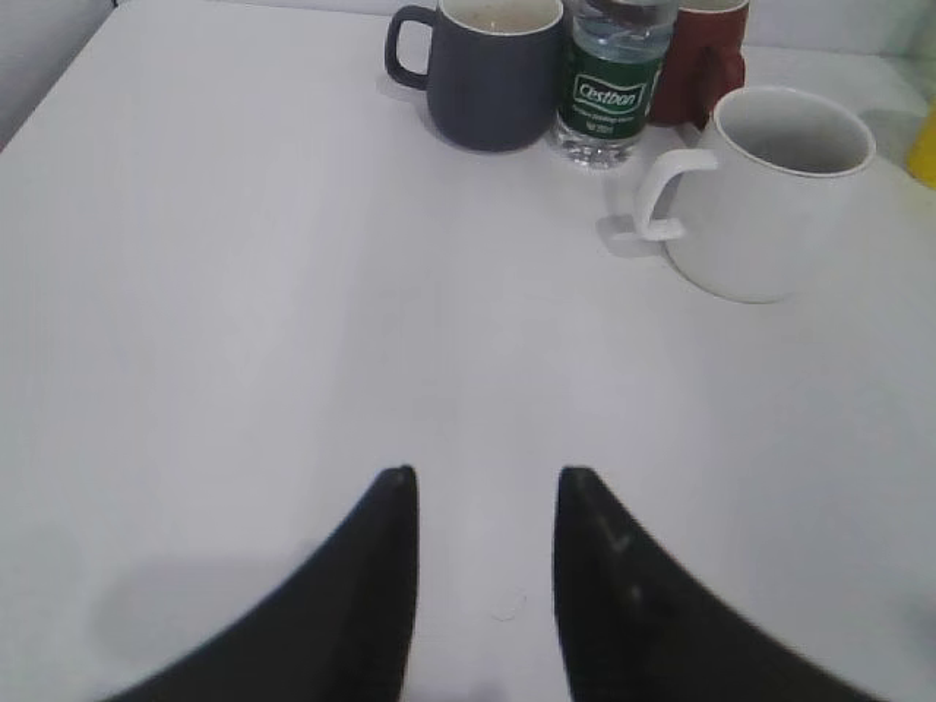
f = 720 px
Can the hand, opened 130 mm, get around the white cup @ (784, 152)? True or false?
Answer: True.
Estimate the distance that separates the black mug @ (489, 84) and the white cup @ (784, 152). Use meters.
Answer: About 0.177 m.
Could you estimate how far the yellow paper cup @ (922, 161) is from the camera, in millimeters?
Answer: About 486 mm.
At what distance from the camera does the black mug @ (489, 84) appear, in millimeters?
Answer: About 441 mm.
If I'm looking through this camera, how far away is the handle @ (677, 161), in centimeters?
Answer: About 37.2 cm.
